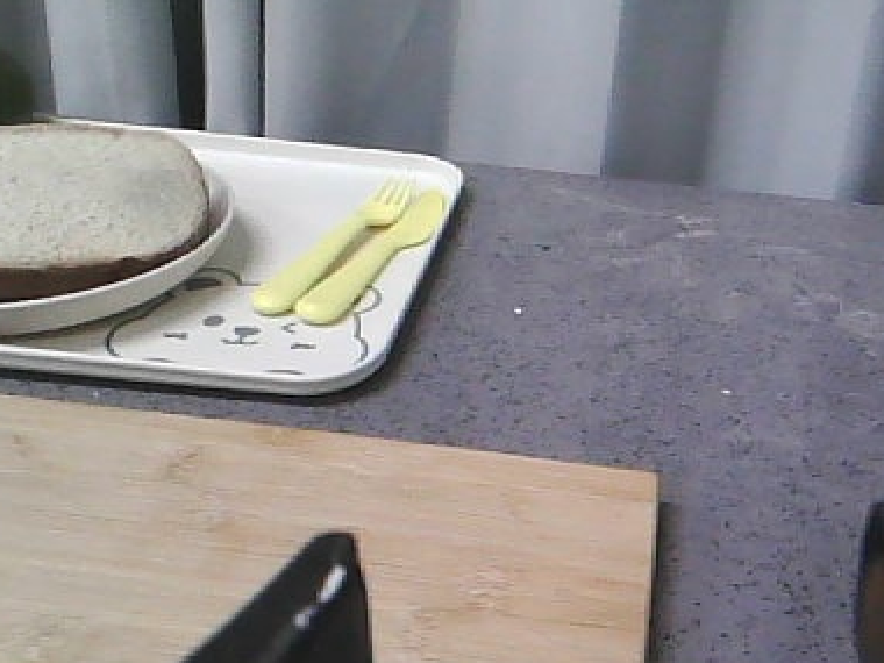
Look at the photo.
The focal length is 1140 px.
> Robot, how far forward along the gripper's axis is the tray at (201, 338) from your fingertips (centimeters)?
Approximately 37.8 cm.
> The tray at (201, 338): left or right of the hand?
Left.
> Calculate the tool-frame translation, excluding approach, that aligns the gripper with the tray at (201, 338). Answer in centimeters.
Left 18.5 cm / down 13.1 cm.
